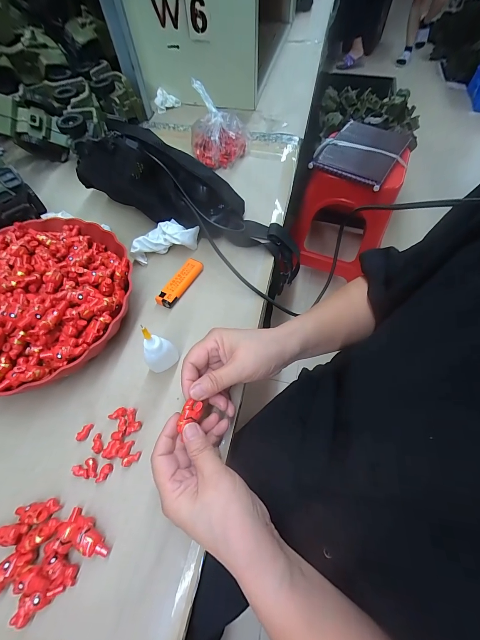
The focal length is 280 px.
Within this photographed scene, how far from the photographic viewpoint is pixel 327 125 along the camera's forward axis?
116.5cm

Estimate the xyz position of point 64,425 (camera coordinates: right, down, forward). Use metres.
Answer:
(-0.184, 0.111, 0.289)

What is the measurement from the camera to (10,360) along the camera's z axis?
10.58 inches

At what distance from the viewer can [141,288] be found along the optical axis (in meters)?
0.382

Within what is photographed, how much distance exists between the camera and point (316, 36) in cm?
120.2

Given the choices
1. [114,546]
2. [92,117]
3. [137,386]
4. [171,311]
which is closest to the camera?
[114,546]

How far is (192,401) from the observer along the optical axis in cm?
25.6

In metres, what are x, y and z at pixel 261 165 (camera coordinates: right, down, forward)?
(0.041, -0.287, 0.511)

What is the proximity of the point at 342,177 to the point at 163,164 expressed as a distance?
0.719 metres

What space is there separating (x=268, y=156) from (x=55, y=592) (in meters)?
0.639

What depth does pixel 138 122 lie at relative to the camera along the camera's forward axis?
0.592 m

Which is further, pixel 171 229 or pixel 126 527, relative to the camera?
pixel 171 229

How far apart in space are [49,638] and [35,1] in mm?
1140

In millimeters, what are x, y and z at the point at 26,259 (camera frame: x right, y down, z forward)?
(-257, -73, 331)

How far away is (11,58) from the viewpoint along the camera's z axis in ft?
1.801

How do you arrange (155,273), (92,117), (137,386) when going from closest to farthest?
(137,386) < (155,273) < (92,117)

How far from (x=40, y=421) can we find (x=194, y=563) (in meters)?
0.206

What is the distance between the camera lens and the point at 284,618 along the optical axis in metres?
0.188

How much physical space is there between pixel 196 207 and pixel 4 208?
28.5cm

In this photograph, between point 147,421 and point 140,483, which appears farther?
point 147,421

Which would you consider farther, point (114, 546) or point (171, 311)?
point (171, 311)

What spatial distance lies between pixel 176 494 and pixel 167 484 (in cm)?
1.1

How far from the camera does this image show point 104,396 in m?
0.303
